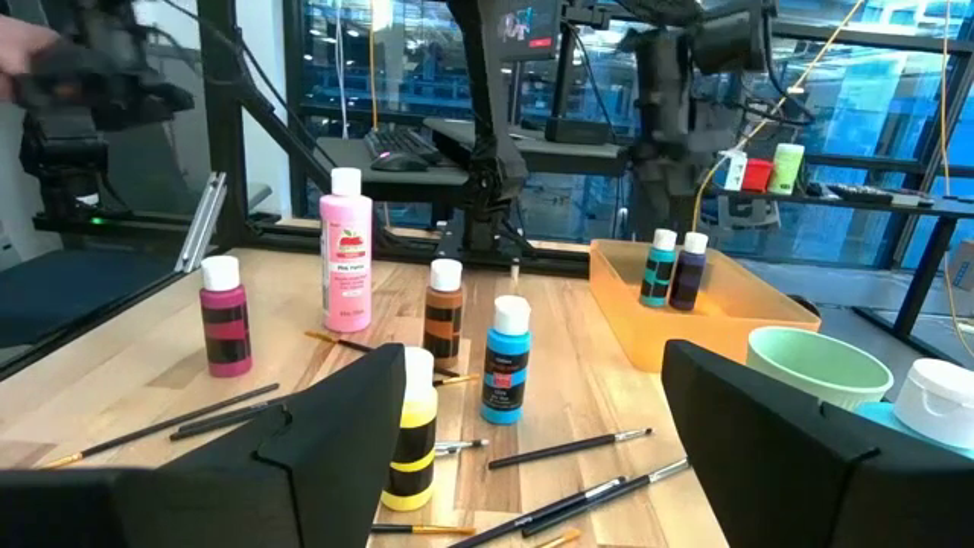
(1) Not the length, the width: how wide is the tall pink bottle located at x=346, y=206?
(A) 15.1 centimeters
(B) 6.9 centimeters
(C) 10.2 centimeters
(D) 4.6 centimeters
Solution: (D) 4.6 centimeters
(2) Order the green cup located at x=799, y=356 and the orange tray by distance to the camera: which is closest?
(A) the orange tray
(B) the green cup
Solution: (B) the green cup
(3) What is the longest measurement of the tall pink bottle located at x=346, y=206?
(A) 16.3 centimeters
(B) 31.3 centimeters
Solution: (A) 16.3 centimeters
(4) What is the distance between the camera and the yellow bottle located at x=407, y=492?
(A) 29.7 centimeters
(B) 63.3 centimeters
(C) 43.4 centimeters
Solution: (A) 29.7 centimeters
